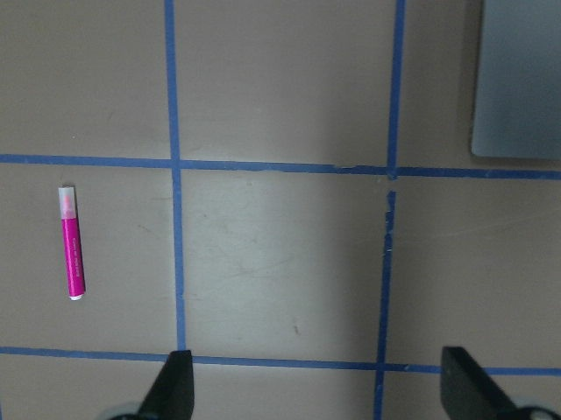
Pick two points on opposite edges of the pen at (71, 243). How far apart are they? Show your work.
True span ≈ 13.2 cm
Edge pixels: (66, 187), (77, 299)
Span in the image = √((77 − 66)² + (299 − 187)²) = 113 px
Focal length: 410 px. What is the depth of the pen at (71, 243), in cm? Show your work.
Distance = focal length × true span ÷ span in the image = 410 × 13.2 ÷ 113 = 47.9 cm
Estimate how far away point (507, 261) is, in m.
0.47
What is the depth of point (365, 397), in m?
0.50
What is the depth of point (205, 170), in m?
0.46
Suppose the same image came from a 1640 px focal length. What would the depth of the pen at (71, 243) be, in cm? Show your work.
Distance = focal length × true span ÷ span in the image = 1640 × 13.2 ÷ 113 = 191.6 cm
